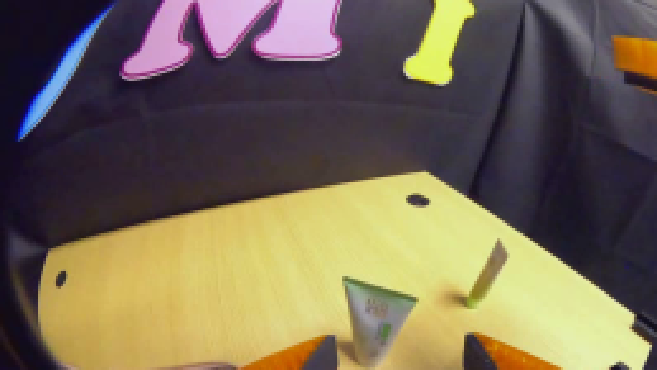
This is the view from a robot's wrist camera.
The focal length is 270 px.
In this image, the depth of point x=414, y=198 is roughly 58.8 cm.
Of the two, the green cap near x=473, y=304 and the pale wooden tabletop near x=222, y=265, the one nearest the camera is the green cap.
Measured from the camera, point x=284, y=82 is 42.5 cm away.
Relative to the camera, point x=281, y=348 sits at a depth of 25.8 cm.
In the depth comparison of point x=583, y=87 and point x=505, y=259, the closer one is point x=505, y=259.
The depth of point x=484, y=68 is 52.6 cm.
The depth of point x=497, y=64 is 52.8 cm.
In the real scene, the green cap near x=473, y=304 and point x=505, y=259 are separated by 10.0 cm, point to point.
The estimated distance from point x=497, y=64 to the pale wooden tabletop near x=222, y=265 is 79.8 cm.
